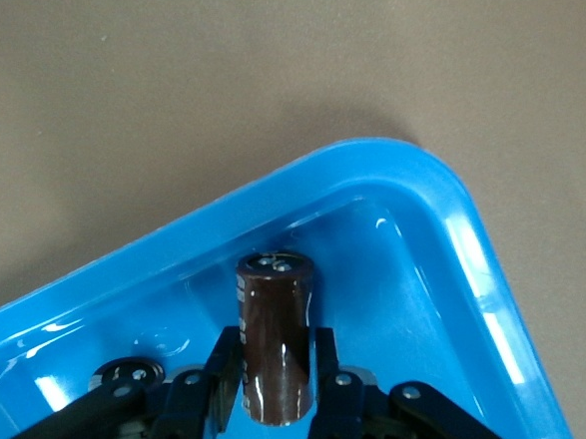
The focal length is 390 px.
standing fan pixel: Standing fan not visible.
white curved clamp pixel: Can't see any white curved clamp.
range to pixel (x=110, y=110): 16cm.
distance from camera to pixel (x=119, y=70): 15cm.
range to the brown electrolytic capacitor located at (x=274, y=336): 14cm.
the tray located at (x=458, y=222) camera depth: 12cm.
